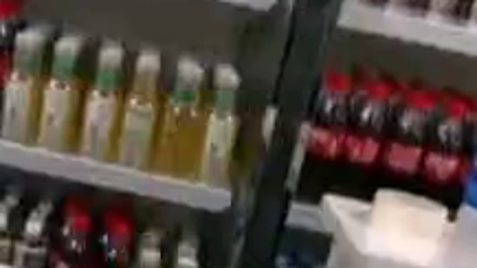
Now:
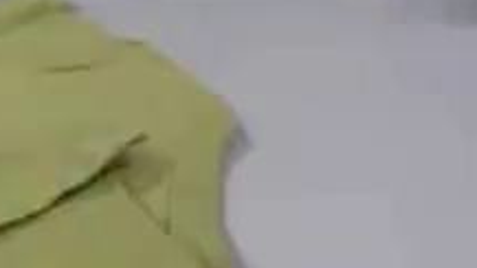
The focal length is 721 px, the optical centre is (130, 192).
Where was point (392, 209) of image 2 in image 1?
out of view
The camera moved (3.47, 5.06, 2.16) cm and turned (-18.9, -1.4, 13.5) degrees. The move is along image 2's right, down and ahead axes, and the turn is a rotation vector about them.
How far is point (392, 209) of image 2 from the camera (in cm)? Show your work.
Same point in image 1: out of view, so can't triangulate
Depth by eye ≈ 29.7 cm
